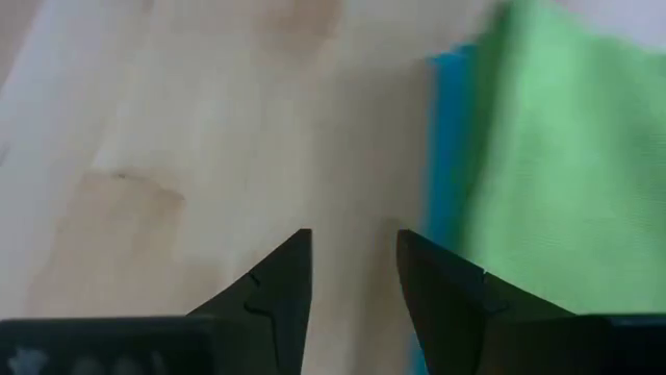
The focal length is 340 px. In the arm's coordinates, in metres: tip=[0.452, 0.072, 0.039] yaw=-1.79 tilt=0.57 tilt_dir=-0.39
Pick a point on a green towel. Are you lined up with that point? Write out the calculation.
Green towel: pixel (565, 233)
Going straight down, the gripper lands at: (342, 248)
Offset right in the picture ≈ 0.086 m
Offset up in the picture ≈ 0.006 m
Picture right, in the arm's axes = (cos(yaw), sin(yaw)) = (cos(-1.79), sin(-1.79)) = (-0.217, -0.976)
Picture up, in the arm's axes = (-sin(yaw), cos(yaw)) = (0.976, -0.217)
Move = offset right * picture right + offset up * picture up = 0.086 * (-0.217, -0.976) + 0.006 * (0.976, -0.217) = (-0.013, -0.085) m
Target = tip + move = (0.452, 0.072) + (-0.013, -0.085) = (0.439, -0.013) m
Length of the move = sqrt((-0.013)^2 + (-0.085)^2) = 0.086 m
Lined up (within 0.02 m)? 0.086 >= 0.02, so no
